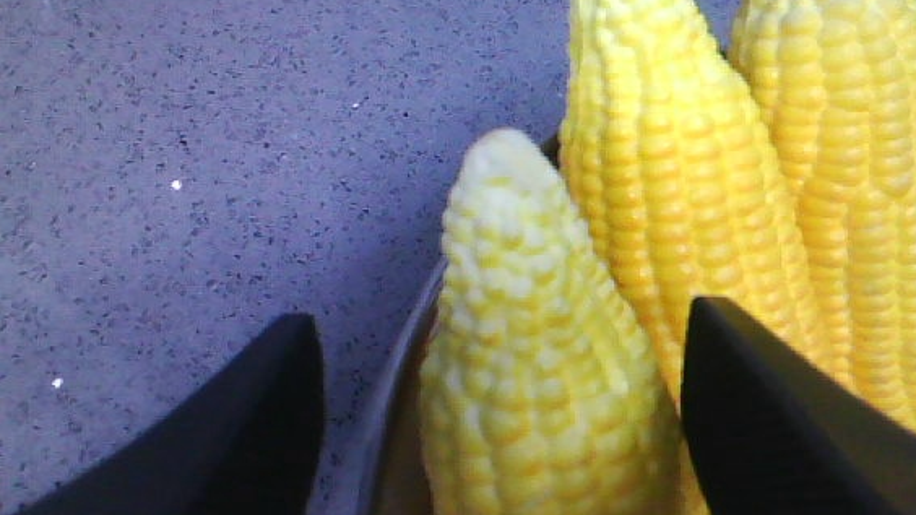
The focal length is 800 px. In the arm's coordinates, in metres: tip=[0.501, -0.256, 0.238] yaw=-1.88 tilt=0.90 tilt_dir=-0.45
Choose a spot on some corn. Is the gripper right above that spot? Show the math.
Corn: pixel (559, 467)
Going straight down, the gripper lands at: (499, 356)
Gap right in the picture: about 0.008 m
Gap up in the picture: about -0.015 m
Picture right, in the arm's axes = (cos(yaw), sin(yaw)) = (cos(-1.88), sin(-1.88)) = (-0.304, -0.953)
Picture up, in the arm's axes = (-sin(yaw), cos(yaw)) = (0.953, -0.304)
Move = gap right * picture right + gap up * picture up = 0.008 * (-0.304, -0.953) + (-0.015) * (0.953, -0.304) = (-0.017, -0.003) m
New position = tip + move = (0.501, -0.256) + (-0.017, -0.003) = (0.484, -0.259) m
Length of the move = sqrt((-0.017)^2 + (-0.003)^2) = 0.017 m
Lined up (within 0.02 m)? 0.017 < 0.02, so yes
